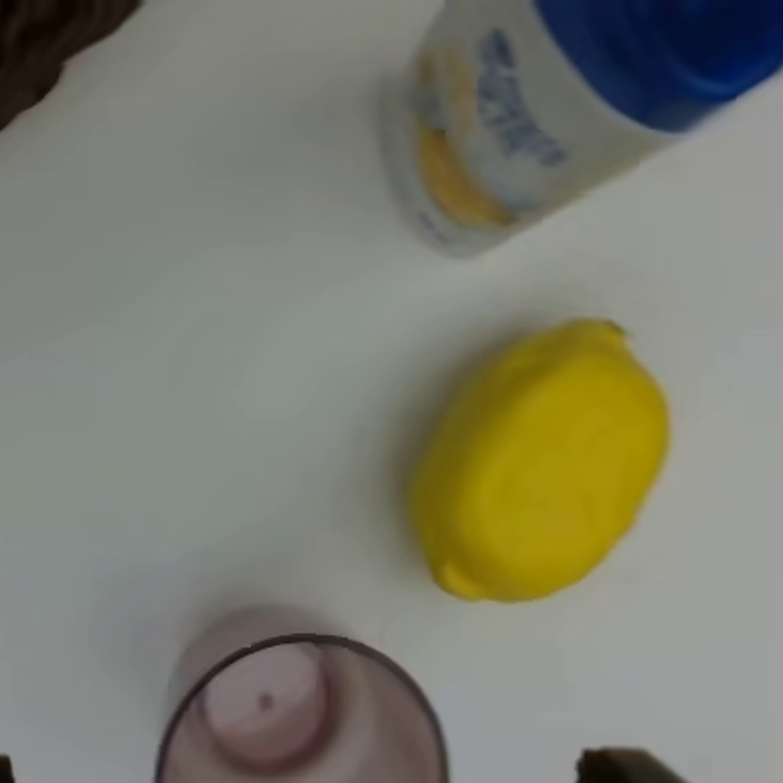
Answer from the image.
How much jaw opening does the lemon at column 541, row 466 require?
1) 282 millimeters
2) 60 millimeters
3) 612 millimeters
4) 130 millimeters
2) 60 millimeters
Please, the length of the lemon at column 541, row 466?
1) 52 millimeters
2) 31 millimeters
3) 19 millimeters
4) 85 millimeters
4) 85 millimeters
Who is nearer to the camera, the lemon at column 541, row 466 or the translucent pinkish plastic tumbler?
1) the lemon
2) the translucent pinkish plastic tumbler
1) the lemon
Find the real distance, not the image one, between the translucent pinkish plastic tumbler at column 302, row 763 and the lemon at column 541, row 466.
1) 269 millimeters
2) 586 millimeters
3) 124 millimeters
3) 124 millimeters
